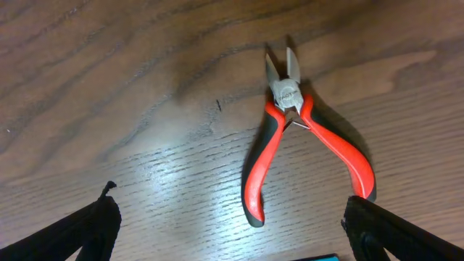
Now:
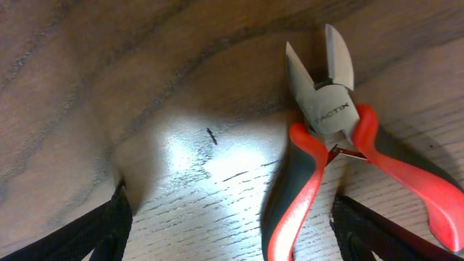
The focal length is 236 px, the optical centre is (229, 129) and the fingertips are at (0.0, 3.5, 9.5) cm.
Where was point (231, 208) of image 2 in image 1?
[223, 160]
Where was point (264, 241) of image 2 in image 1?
[242, 189]
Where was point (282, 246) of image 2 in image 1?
[253, 189]
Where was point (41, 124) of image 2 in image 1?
[116, 85]
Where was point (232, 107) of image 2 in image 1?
[233, 88]
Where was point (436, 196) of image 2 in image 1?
[351, 159]
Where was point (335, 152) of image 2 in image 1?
[290, 121]
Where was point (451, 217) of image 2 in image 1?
[360, 175]
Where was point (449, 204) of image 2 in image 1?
[359, 167]
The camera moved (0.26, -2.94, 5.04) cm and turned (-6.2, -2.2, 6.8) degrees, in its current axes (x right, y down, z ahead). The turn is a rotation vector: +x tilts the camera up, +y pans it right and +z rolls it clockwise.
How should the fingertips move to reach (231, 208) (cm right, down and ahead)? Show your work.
Match in image 1: (223, 160)
Lens distortion: small
Without the rotation = (223, 160) rotated by (6.2, 2.2, -6.8) degrees = (234, 134)
Disparity in y = 134 − 208 = -74 px
Pixels from centre = 134 − 129 = 5 px
Depth = (focal length × move down − pixels from centre × move ahead) / disparity = (236 × (-2.94) − 5 × 5.04) / (-74) = (-693.84 − 25.2) / (-74) = -719.04 / (-74) = 9.7 cm
Right of the camera = (x − centre x) × depth / focal length = (231 − 229) × 9.7 / 236 = 0.1 cm
Down from the camera = (y − centre y) × depth / focal length = (208 − 129) × 9.7 / 236 = 3.2 cm
From the fingertips = (right, down, depth) − fingertips = (0.1, 3.2, 9.7) − (0.0, 3.5, 9.5) = (0.1, -0.3, 0.2) cm
Between the fingers? yes
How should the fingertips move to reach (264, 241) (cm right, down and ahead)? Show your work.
Match in image 1: (242, 189)
Lens distortion: small
Without the rotation = (242, 189) rotated by (6.2, 2.2, -6.8) degrees = (256, 160)
Disparity in y = 160 − 241 = -81 px
Pixels from centre = 160 − 129 = 31 px
Depth = (focal length × move down − pixels from centre × move ahead) / disparity = (236 × (-2.94) − 31 × 5.04) / (-81) = (-693.84 − 156.24) / (-81) = -850.08 / (-81) = 10.5 cm
Right of the camera = (x − centre x) × depth / focal length = (264 − 229) × 10.5 / 236 = 1.6 cm
Down from the camera = (y − centre y) × depth / focal length = (241 − 129) × 10.5 / 236 = 5.0 cm
From the fingertips = (right, down, depth) − fingertips = (1.6, 5.0, 10.5) − (0.0, 3.5, 9.5) = (1.6, 1.5, 1.0) cm
Between the fingers? no
